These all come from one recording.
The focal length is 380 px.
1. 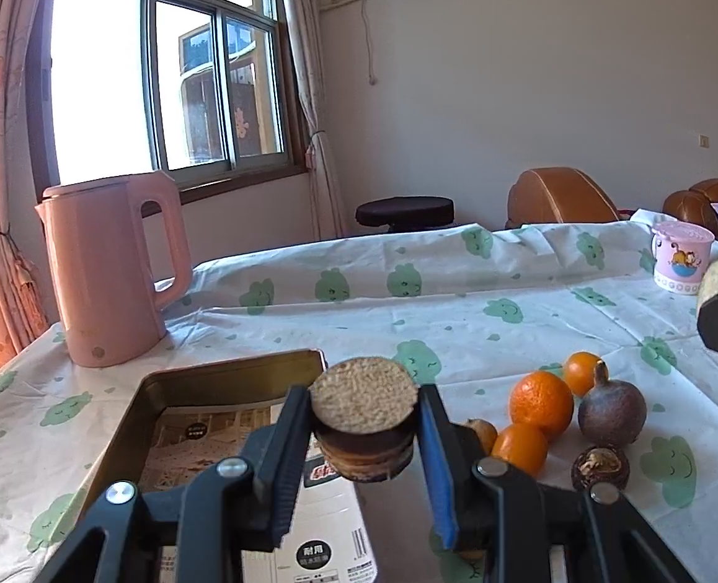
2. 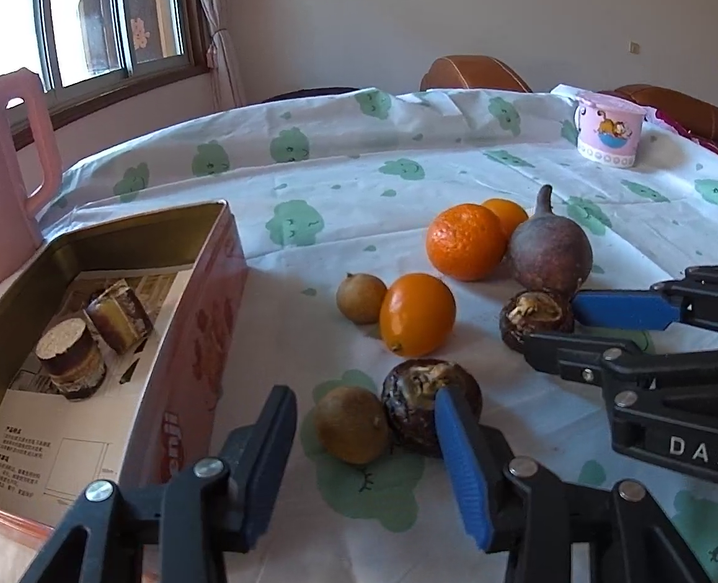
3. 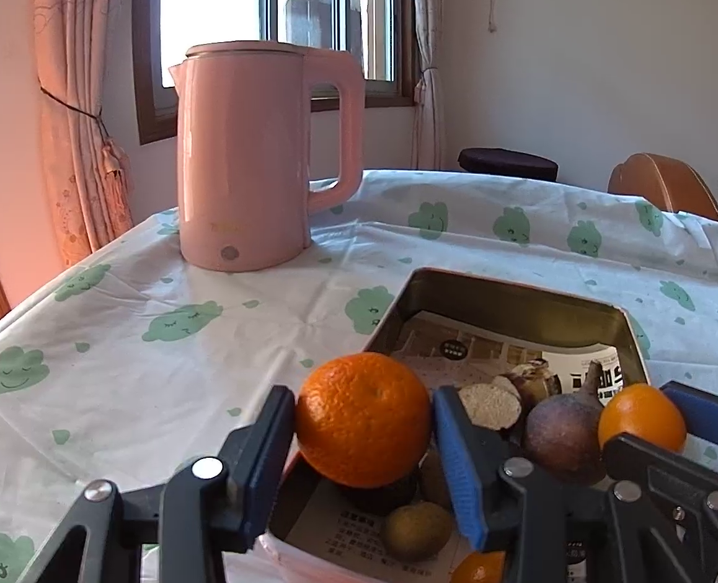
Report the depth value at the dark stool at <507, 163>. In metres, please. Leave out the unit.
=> 1.851
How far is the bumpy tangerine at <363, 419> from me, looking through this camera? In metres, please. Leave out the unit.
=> 0.104
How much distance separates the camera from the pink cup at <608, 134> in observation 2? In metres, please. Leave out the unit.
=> 0.369
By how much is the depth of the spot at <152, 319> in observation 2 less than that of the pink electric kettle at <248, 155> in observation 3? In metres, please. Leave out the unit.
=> 0.114
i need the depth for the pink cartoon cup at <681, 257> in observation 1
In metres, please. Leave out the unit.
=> 0.371
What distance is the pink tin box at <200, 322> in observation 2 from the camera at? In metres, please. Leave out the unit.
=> 0.152
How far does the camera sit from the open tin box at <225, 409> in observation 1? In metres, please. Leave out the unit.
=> 0.287
